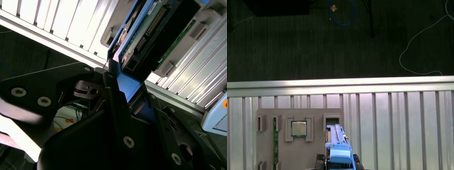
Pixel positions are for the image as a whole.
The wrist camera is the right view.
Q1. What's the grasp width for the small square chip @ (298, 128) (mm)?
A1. That'd be about 36 millimeters.

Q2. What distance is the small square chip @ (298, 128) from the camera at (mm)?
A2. Close to 355 millimeters.

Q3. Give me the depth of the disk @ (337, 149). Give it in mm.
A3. Depth: 137 millimeters.

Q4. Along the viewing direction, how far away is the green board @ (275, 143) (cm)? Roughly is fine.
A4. Depth: 35 centimeters.

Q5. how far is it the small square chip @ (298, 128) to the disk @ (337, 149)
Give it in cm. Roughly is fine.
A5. About 23 centimeters, straight-line.

